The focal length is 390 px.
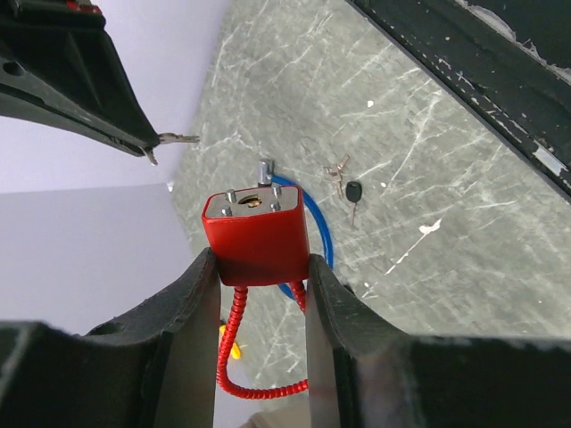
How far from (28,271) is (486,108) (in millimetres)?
888

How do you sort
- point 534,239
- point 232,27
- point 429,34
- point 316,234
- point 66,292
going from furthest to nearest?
point 66,292 > point 232,27 > point 316,234 > point 429,34 > point 534,239

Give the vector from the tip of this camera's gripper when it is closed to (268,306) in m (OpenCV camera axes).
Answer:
(-0.028, 0.161, 0.600)

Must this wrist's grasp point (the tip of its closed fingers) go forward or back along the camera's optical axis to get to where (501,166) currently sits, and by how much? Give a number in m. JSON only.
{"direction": "forward", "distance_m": 0.229}

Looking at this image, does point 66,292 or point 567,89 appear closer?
point 567,89

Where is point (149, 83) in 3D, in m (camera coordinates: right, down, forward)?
(-0.304, -0.292, 0.861)

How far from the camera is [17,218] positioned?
0.874 meters

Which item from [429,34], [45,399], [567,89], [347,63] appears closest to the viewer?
[45,399]

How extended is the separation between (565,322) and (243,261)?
1.169 feet

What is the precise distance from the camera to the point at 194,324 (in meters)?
0.092

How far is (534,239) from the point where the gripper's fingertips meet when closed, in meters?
0.322

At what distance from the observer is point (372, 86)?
0.495m

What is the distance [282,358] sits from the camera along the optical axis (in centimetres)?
73.0

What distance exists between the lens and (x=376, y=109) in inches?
19.41

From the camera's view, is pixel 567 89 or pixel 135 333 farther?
pixel 567 89

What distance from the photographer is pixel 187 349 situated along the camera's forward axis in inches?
3.39

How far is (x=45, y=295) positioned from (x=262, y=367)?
0.475 meters

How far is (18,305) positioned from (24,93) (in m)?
0.709

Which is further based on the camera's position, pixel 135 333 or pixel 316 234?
pixel 316 234

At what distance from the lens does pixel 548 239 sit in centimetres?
35.2

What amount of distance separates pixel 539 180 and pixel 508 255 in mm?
79

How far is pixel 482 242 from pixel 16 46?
1.375ft

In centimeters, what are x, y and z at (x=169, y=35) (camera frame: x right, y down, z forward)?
(-24.1, -37.0, 79.5)

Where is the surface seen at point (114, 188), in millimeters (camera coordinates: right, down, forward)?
(-467, -69, 1051)

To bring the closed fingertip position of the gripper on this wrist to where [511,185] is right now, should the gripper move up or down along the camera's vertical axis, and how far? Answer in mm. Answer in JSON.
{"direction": "up", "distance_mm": 47}

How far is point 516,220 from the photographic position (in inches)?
14.68

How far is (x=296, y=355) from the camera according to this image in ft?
2.260
